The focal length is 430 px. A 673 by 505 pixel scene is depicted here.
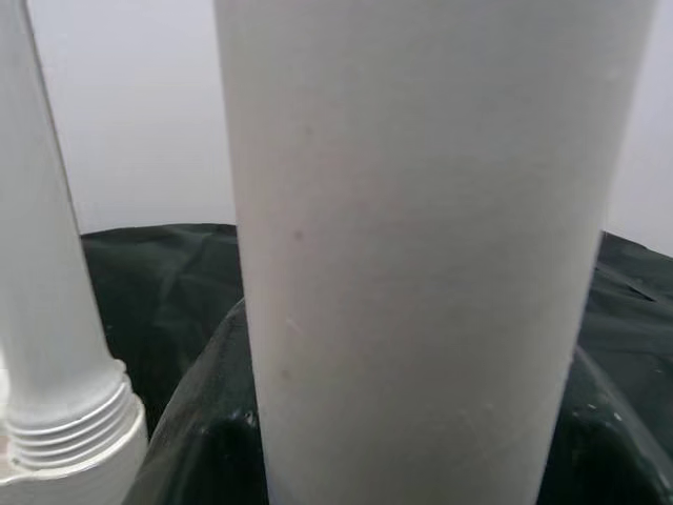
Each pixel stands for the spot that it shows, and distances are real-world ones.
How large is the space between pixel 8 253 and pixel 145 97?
0.327m

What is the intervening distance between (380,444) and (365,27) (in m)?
0.048

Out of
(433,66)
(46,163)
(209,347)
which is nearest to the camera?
(433,66)

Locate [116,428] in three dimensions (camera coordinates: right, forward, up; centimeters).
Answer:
(-9.9, 19.0, -8.1)

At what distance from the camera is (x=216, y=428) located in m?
0.056

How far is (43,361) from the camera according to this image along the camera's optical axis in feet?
0.589

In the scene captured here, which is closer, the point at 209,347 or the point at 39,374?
the point at 209,347

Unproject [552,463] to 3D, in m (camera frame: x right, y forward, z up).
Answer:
(0.031, 0.061, -0.031)

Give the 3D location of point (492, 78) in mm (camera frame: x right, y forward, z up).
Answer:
(15, 42, 17)

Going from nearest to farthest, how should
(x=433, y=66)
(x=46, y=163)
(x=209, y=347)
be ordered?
(x=433, y=66), (x=209, y=347), (x=46, y=163)

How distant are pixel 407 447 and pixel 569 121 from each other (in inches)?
1.72

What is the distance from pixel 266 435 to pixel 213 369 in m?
0.013

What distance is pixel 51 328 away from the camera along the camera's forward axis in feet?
0.586

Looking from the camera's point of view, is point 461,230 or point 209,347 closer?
point 461,230

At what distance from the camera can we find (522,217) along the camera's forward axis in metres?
0.048

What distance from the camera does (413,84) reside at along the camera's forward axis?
0.042m

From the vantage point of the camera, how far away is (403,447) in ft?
0.179

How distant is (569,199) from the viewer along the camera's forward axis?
0.169 feet

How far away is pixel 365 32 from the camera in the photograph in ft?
0.135

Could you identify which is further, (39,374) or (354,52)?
(39,374)

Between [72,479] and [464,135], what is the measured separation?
0.213 m

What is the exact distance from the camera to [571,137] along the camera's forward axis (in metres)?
0.048
